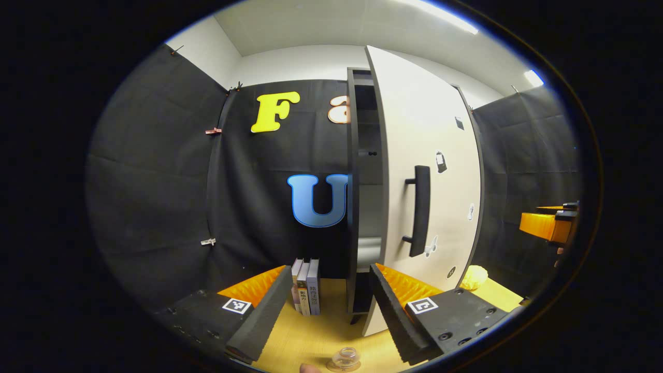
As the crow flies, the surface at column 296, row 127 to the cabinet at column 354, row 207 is 27 inches.
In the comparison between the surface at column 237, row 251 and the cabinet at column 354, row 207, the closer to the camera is the cabinet at column 354, row 207.
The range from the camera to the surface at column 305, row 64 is 34 inches.
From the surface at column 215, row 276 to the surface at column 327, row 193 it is 35 inches.
